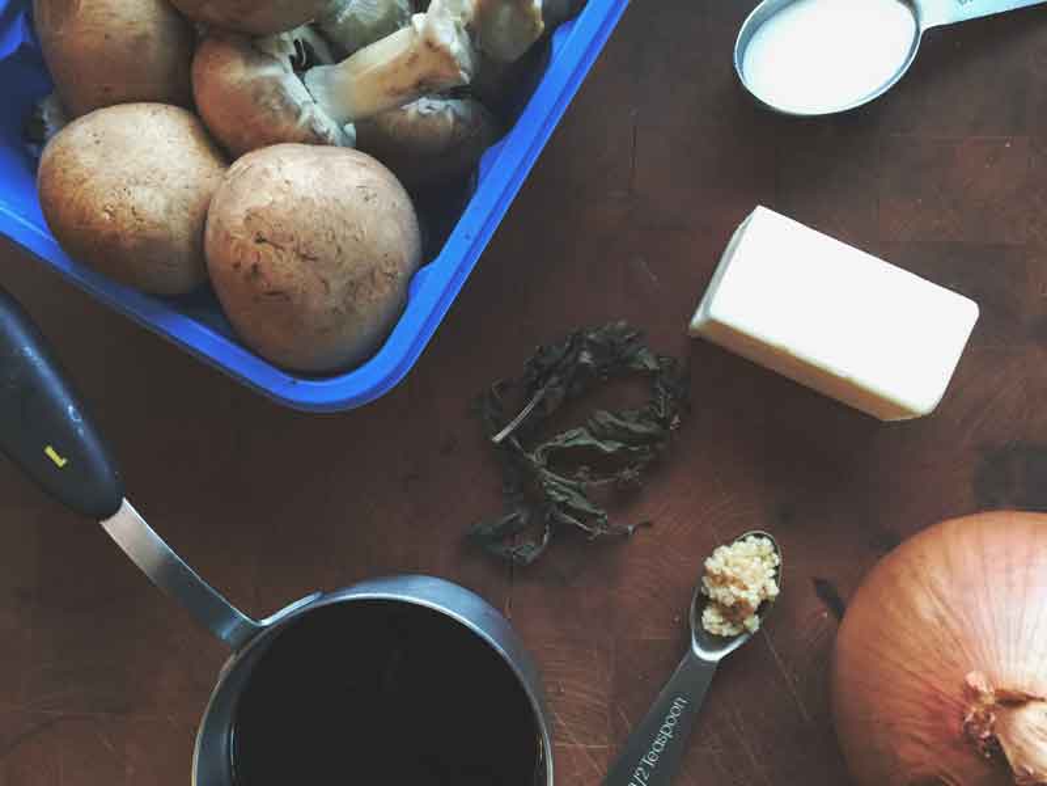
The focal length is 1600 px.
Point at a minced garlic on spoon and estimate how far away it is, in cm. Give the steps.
Location: (738, 584)
Endpoints: (717, 634), (761, 536)
Span in the image = √((761 - 717)² + (634 - 536)²) = 107 px
Real span ≈ 2.6 cm
Depth = focal length · real span / span in the image = 1600 · 2.6 / 107 = 38.9 cm
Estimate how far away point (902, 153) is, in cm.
40.4
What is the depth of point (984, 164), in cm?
40.3
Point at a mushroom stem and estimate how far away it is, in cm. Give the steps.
Location: (395, 70)
Endpoints: (316, 101), (469, 41)
Span in the image = √((469 - 316)² + (101 - 41)²) = 164 px
Real span ≈ 3.5 cm
Depth = focal length · real span / span in the image = 1600 · 3.5 / 164 = 34.1 cm
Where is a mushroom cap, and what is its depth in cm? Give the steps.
Location: (312, 254)
Endpoints: (291, 144), (335, 370)
Span in the image = √((335 - 291)² + (370 - 144)²) = 230 px
Real span ≈ 4.8 cm
Depth = focal length · real span / span in the image = 1600 · 4.8 / 230 = 33.4 cm
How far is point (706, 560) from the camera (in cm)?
40.1
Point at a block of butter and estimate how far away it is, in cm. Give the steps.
Location: (834, 317)
Endpoints: (716, 270), (954, 367)
Span in the image = √((954 - 716)² + (367 - 270)²) = 257 px
Real span ≈ 6.2 cm
Depth = focal length · real span / span in the image = 1600 · 6.2 / 257 = 38.6 cm
